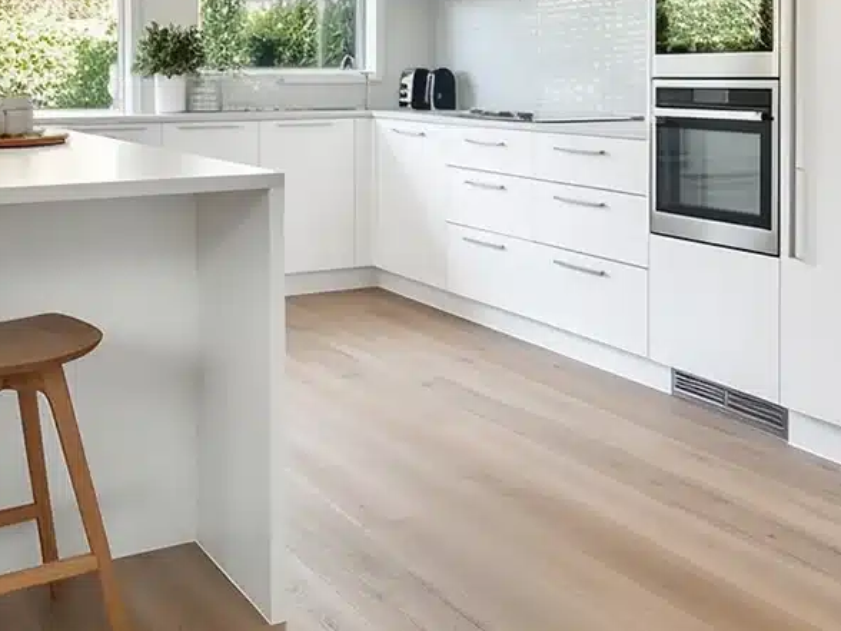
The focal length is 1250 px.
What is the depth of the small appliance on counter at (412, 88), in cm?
638.3
